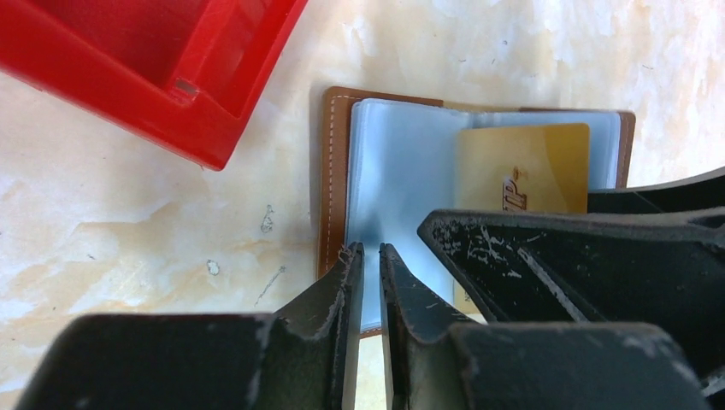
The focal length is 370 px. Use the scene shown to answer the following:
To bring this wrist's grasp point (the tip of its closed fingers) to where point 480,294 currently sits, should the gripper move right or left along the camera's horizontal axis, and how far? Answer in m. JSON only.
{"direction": "right", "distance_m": 0.037}

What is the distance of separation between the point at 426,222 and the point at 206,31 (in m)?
0.087

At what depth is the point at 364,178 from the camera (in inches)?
5.94

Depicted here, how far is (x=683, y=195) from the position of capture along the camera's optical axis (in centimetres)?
13.2

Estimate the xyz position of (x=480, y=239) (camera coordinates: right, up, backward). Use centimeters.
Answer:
(3.6, -1.1, -11.9)

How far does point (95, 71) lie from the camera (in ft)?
0.200

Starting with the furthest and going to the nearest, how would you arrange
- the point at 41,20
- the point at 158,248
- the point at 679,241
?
the point at 158,248
the point at 679,241
the point at 41,20

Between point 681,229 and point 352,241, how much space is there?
10.5 centimetres

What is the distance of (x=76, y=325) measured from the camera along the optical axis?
1.32 inches

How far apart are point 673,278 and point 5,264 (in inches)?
7.13

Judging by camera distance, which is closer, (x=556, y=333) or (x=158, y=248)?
(x=556, y=333)

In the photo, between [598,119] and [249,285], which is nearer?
[249,285]

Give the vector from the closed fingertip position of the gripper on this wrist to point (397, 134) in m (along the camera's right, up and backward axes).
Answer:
(0.012, 0.049, -0.006)

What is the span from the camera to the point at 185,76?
0.273ft

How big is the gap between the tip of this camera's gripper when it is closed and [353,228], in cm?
1.2

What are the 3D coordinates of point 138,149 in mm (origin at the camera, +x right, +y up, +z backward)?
(-74, 18, -118)

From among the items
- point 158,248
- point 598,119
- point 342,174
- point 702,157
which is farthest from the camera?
point 702,157

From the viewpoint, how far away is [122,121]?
6.9cm

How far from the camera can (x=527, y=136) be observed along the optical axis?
5.81 inches

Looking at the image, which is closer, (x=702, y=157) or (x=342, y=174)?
(x=342, y=174)

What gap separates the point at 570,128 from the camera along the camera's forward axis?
0.451 ft

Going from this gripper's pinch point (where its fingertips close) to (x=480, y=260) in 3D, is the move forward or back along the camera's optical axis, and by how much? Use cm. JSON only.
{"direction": "back", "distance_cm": 2.8}

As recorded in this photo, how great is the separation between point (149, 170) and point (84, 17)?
0.155ft

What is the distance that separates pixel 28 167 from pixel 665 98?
1.128 feet

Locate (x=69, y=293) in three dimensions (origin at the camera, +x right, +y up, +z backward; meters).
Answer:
(-0.094, -0.028, -0.114)

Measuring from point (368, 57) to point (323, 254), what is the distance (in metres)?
0.082

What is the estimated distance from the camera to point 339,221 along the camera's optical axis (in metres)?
0.150
